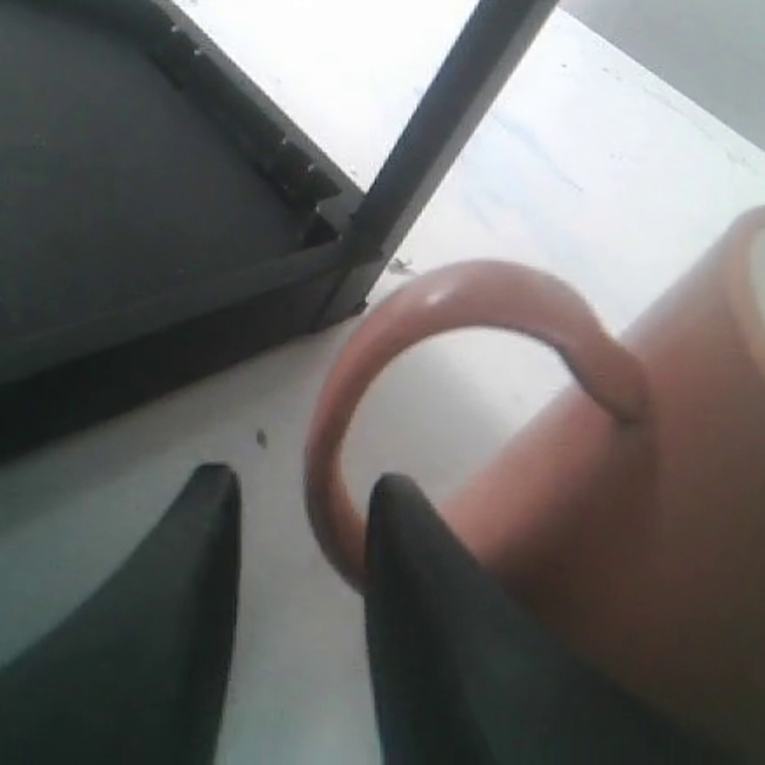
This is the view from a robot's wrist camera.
Does the mug at (699, 452) sit on the left-hand side of the gripper in this picture? Reply YES or NO.
NO

The mug at (699, 452) relative to the end effector axis, up/down, as seen from the wrist camera?
1.6 centimetres up

